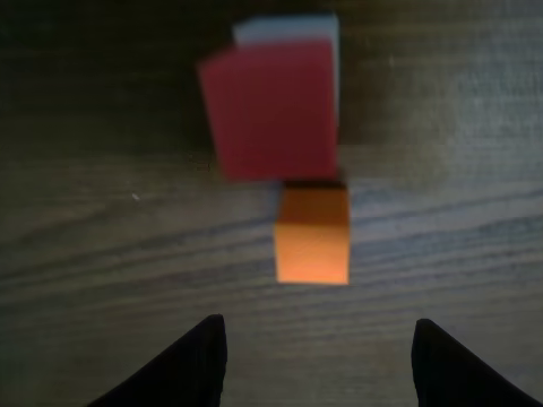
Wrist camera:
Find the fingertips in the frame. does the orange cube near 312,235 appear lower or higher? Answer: The orange cube near 312,235 is higher in the frame.
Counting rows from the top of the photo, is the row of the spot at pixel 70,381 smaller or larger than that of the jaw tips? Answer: The row number is larger for the spot at pixel 70,381.
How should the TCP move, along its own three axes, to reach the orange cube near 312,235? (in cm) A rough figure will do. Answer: The orange cube near 312,235 is 0 cm to the left, 1 cm up and 4 cm forward.
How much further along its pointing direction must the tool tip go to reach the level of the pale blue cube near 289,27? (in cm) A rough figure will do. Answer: Close to 5 cm.
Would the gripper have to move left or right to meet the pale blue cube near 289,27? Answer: Confirmed: left.
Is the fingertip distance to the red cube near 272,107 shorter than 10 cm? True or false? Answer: true
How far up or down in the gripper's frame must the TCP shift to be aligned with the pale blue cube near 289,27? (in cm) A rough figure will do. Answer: The gripper's vertical error to the pale blue cube near 289,27, expressed in its own frame, is 7 cm up.
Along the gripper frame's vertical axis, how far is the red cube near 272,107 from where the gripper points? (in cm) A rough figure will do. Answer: For the arm to point straight at the red cube near 272,107, its up/down shift in the gripper's frame is 6 cm up.
